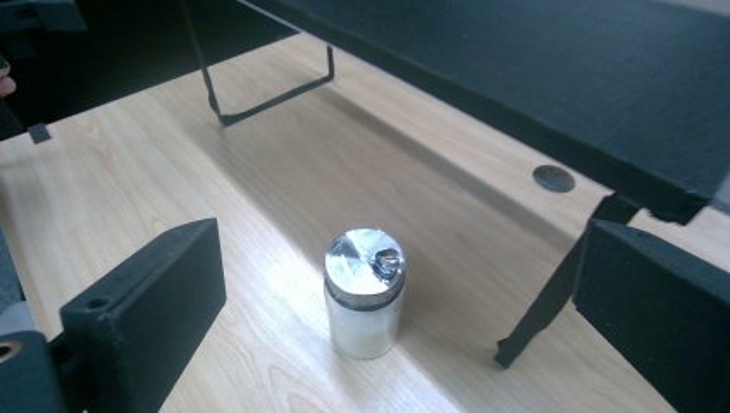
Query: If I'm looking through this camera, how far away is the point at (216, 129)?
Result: 58.9 cm.
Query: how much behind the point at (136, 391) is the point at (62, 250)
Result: 35.8 cm.
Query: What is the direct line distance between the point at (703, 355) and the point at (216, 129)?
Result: 61.8 cm.
